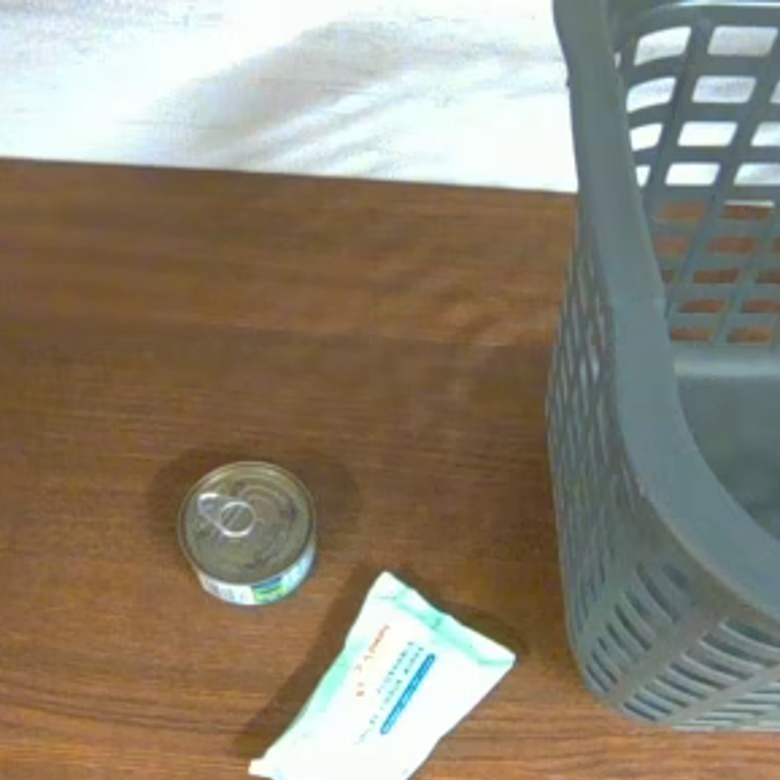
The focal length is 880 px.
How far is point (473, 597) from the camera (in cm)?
49.9
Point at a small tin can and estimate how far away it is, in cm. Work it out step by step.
Pixel: (246, 522)
Opposite edges: (246, 462), (246, 603)
Span in pixels = 603 - 462 = 141 px
Physical span ≈ 7.9 cm
Distance from the camera = focal length * physical span / span in pixels = 880 * 7.9 / 141 = 49.3 cm
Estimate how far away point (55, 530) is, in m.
0.515
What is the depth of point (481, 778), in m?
0.452
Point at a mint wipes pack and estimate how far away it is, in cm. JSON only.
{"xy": [414, 673], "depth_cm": 44.9}
